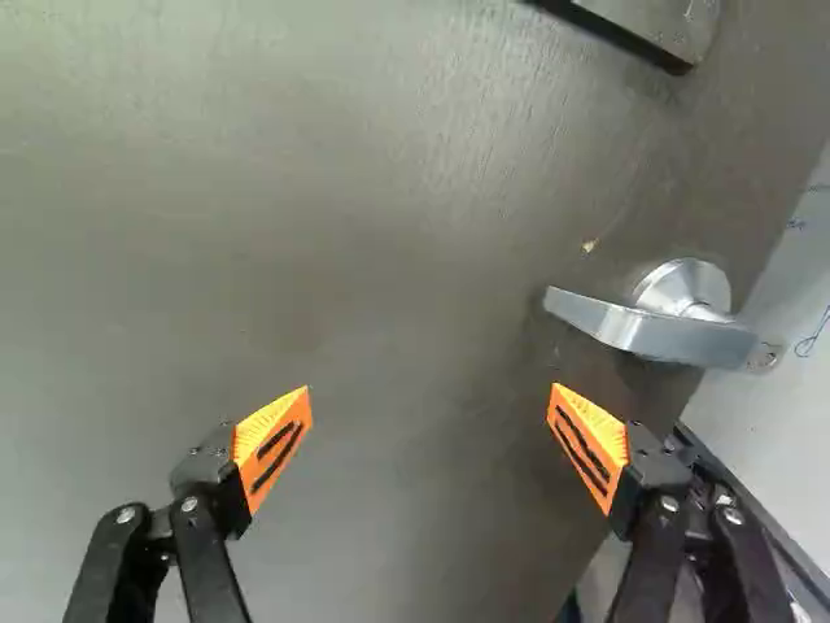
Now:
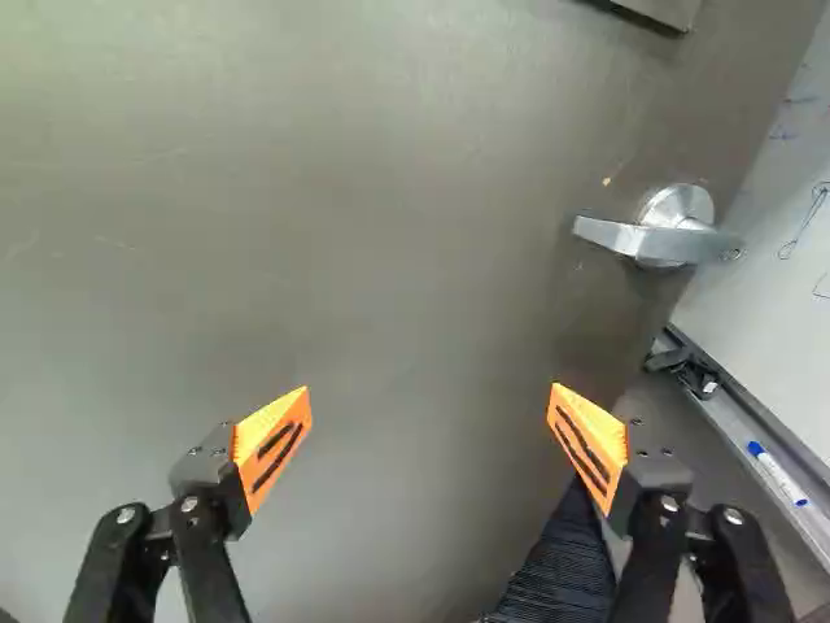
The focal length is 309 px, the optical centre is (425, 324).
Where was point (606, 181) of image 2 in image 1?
[588, 245]
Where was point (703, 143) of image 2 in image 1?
[717, 212]
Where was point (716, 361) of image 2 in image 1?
[729, 470]
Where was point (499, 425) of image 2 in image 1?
[447, 546]
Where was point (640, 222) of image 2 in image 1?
[633, 303]
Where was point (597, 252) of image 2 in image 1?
[577, 335]
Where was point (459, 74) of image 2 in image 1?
[390, 89]
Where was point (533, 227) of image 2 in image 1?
[492, 295]
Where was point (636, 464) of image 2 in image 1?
on the gripper
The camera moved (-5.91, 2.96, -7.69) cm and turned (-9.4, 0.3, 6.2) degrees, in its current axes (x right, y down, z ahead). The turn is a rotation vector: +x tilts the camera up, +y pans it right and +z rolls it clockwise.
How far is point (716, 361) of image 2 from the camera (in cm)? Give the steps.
Match in image 1: (729, 470)
Lens distortion: too large to triangulate
Depth by eye ≈ 68.3 cm
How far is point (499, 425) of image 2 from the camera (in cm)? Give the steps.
Match in image 1: (447, 546)
Lens distortion: small
With the camera's turn undone = (447, 546) rotated by (9.4, -0.3, -6.2) degrees = (462, 474)
Shift in y = 474 - 425 = 49 px
Pixels from centre = 474 - 324 = 150 px
Depth = (focal length × move down - pixels from centre × move ahead) / shift = (309 × 2.96 - 150 × (-7.69)) / 49 = (914.64 - (-1153.5)) / 49 = 2068.14 / 49 = 42.2 cm
